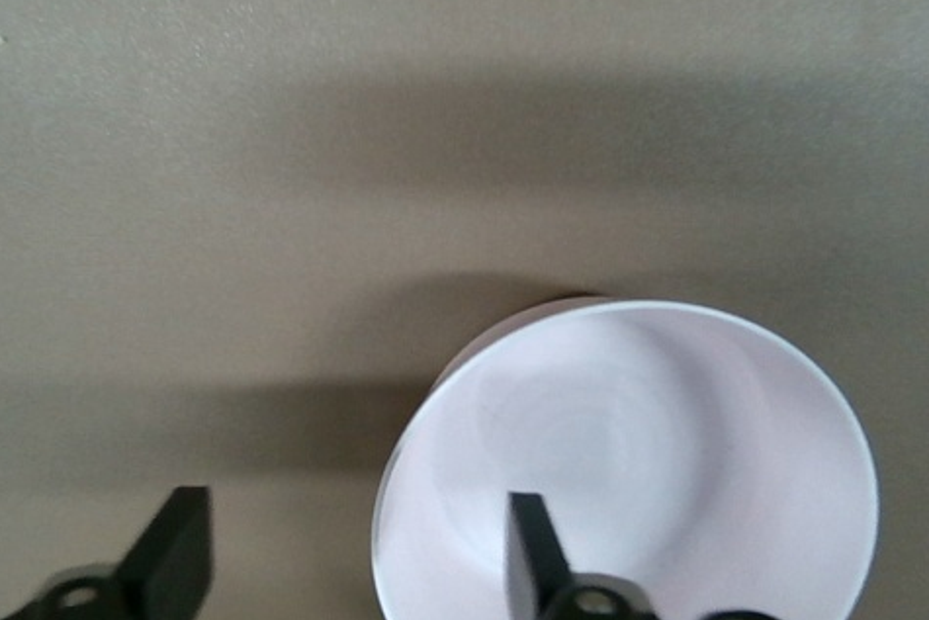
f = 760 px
Relative to the jaws, the side-to-side position of the white bowl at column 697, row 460 is 91 millimeters right.
Ignoring sideways offset, the white bowl is ahead of the fingertips along the tool axis by 46 millimeters.
